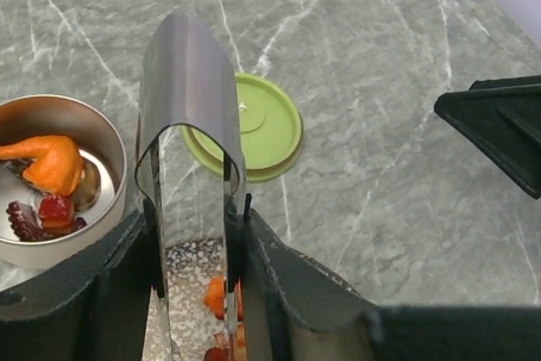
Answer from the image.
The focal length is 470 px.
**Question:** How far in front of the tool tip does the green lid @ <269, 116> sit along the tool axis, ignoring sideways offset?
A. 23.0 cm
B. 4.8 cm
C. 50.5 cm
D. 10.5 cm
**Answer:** A

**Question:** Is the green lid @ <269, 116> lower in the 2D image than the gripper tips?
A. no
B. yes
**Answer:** A

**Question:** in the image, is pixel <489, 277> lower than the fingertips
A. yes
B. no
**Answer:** A

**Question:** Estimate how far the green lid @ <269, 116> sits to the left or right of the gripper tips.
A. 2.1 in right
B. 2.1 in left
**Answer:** A

